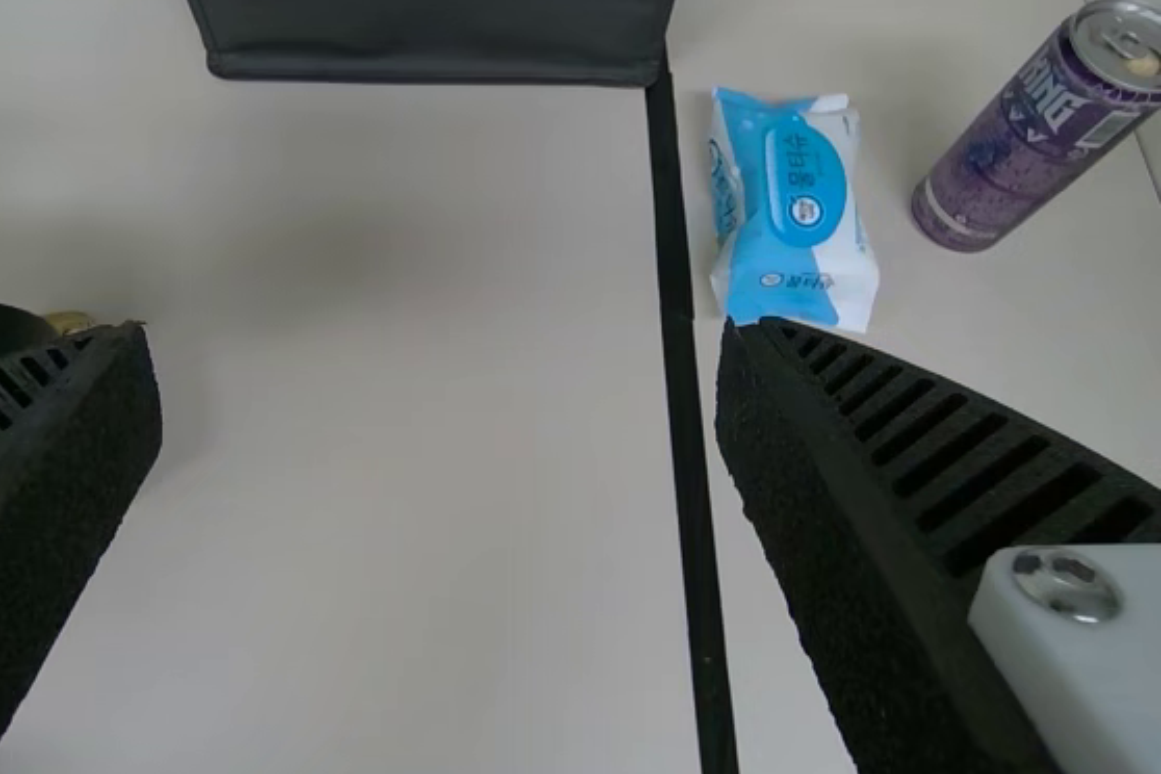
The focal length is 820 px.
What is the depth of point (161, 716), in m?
0.382
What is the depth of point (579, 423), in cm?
44.6
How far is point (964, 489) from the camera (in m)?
0.077
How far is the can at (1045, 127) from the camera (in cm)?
41.0
